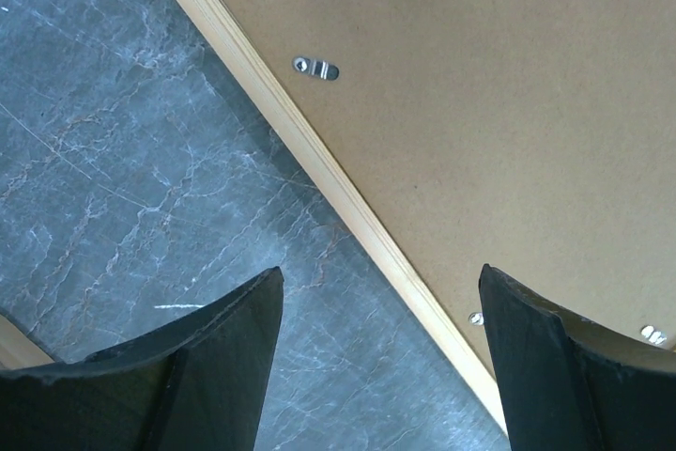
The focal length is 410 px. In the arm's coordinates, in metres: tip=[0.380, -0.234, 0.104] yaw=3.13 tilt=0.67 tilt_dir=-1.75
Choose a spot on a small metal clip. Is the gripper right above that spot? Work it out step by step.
Small metal clip: pixel (315, 68)
Spot straight below the gripper: (364, 228)
Gap right in the image ≈ -0.023 m
Gap up in the image ≈ 0.084 m
Image right, in the arm's axes = (cos(yaw), sin(yaw)) = (cos(3.13), sin(3.13)) = (-1.000, 0.012)
Image up, in the arm's axes = (-sin(yaw), cos(yaw)) = (-0.012, -1.000)
Move = gap right × image right + gap up × image up = -0.023 × (-1.000, 0.012) + 0.084 × (-0.012, -1.000) = (0.022, -0.084) m
Goal = tip + move = (0.380, -0.234) + (0.022, -0.084) = (0.402, -0.318) m
Distance to move = √(0.022² + (-0.084)²) = 0.087 m
Lined up (within 0.02 m)? 0.087 ≥ 0.02, so no
